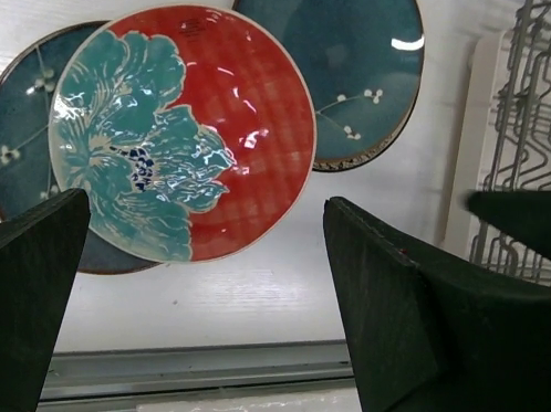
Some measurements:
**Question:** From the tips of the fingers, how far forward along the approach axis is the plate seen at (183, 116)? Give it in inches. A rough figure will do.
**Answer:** Approximately 7 in.

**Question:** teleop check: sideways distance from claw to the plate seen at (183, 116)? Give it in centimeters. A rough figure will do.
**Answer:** Should be 3 cm to the left.

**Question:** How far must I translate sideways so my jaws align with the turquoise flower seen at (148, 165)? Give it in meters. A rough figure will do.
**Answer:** Something like 0.06 m to the left.

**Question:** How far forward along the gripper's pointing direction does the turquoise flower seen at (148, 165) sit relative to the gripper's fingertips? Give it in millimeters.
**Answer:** Still 145 mm.

